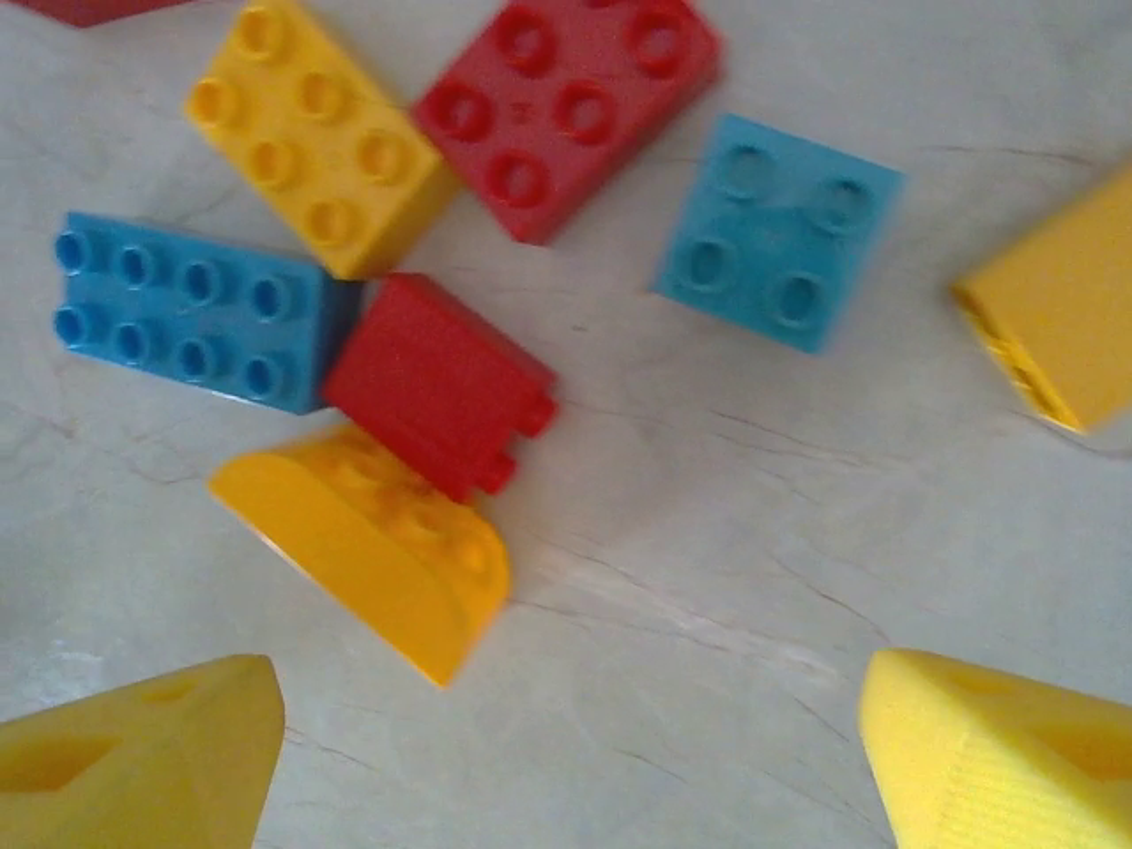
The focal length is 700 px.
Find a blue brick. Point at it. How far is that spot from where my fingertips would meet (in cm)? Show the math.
Where the fingertips would meet: at (568, 689), depth ≈ 9.3 cm
Blue brick: at (784, 213), depth ≈ 11.4 cm
Forward = object depth − fingertip depth = 11.4 − 9.3 = 2.1 cm
Right of the fingertips ≈ 3.6 cm
Down from the fingertips ≈ -7.0 cm
Total distance = √(forward² + right² + down²) = √(2.1² + 3.6² + (-7.0)²) = 8.1 cm
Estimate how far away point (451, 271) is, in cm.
15.0
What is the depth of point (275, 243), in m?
0.16
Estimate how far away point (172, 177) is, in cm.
16.3
